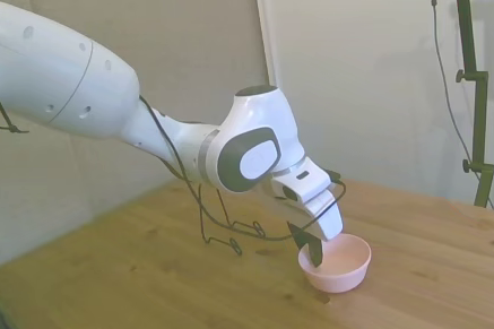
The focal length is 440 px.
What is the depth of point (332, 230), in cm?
69.3
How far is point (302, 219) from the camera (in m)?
0.735
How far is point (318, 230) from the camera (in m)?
0.704
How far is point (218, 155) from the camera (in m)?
0.615
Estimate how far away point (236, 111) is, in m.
0.663
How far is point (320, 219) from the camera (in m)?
0.680
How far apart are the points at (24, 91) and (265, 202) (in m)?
0.491
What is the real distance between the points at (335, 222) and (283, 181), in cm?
10.3
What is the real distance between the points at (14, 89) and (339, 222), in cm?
47.8
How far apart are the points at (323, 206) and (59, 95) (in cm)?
40.2
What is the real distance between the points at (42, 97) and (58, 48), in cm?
5.2
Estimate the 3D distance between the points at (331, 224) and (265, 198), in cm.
17.6
